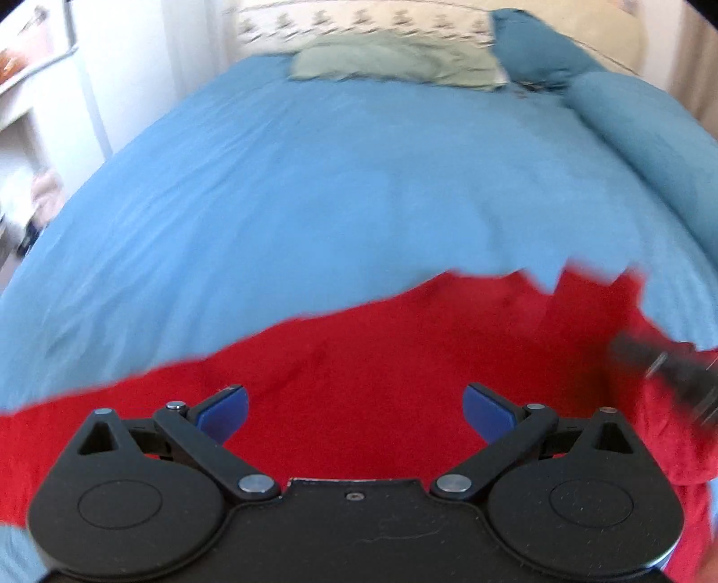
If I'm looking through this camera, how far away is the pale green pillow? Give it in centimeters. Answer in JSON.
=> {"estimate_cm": 72.4}
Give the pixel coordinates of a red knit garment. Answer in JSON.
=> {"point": [382, 358]}
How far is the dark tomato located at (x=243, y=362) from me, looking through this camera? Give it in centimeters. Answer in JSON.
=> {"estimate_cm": null}
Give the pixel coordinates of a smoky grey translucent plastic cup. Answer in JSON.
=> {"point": null}
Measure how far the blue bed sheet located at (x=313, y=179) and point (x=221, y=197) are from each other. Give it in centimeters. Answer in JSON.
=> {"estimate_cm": 12.7}
